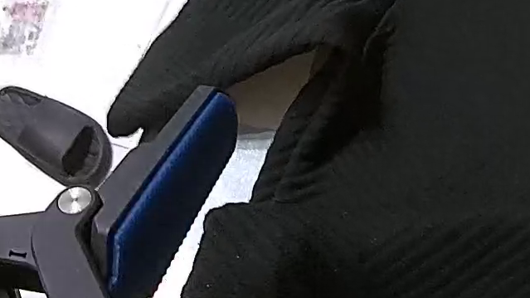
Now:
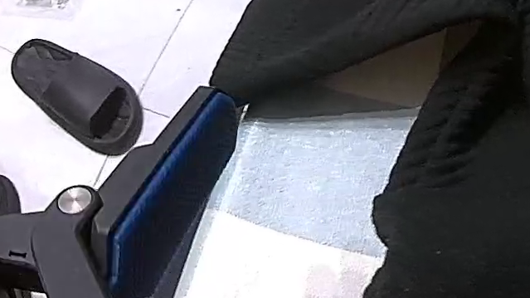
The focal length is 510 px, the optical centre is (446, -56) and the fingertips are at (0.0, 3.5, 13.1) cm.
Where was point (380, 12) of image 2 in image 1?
[236, 46]
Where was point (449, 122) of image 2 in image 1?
[299, 144]
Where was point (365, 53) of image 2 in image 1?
[219, 85]
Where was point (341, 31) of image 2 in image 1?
[206, 65]
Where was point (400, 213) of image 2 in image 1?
[256, 226]
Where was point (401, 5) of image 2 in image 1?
[253, 39]
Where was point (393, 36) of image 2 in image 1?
[240, 68]
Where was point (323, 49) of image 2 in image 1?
[191, 82]
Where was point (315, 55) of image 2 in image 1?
[185, 87]
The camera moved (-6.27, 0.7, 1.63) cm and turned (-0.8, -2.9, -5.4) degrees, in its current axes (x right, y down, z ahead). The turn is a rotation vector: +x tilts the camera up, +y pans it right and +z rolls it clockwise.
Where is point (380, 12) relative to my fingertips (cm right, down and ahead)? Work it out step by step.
Same point in image 1: (236, 46)
Lens distortion: too large to triangulate
Depth by eye: about 21.5 cm
Right of the camera = (x - centre x) * depth / focal length = (380 - 446) * 21.5 / 510 = -2.8 cm
Down from the camera = (y - centre y) * depth / focal length = (12 - (-56)) * 21.5 / 510 = 2.9 cm
From the fingertips = (right, down, depth) - fingertips = (-2.8, 2.9, 21.5) - (0.0, 3.5, 13.1) = (-2.8, -0.6, 8.4) cm
Would the fingertips close on that exact spot? no
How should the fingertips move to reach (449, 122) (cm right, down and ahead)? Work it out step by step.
Same point in image 1: (299, 144)
Lens distortion: too large to triangulate
Depth by eye: about 20.8 cm
Right of the camera: about 0.1 cm
Down from the camera: about 7.6 cm
From the fingertips = (right, down, depth) - fingertips = (0.1, 7.6, 20.8) - (0.0, 3.5, 13.1) = (0.1, 4.1, 7.7) cm
Would the fingertips close on that exact spot? no
